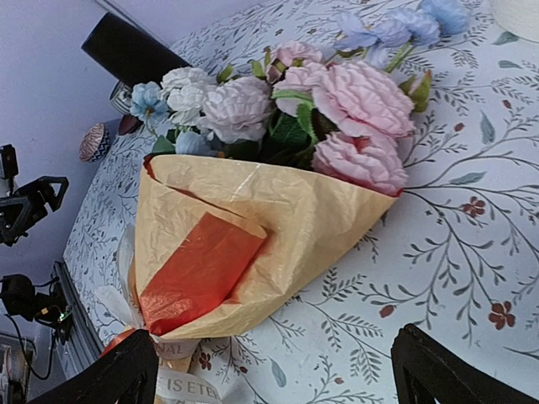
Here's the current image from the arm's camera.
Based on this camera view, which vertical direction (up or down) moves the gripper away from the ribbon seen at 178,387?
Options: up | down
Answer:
up
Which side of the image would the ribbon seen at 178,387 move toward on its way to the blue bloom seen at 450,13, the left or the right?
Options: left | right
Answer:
right
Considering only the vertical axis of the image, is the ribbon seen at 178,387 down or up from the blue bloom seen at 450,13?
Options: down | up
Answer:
down
